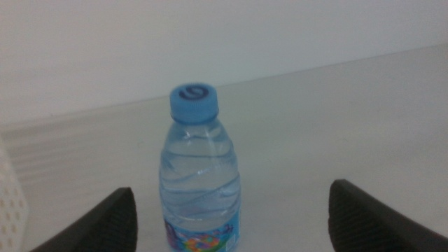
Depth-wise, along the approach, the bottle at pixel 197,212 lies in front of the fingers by 10.8 centimeters.
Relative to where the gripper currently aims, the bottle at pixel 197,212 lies 2.6 centimeters to the left and 8.5 centimeters down.
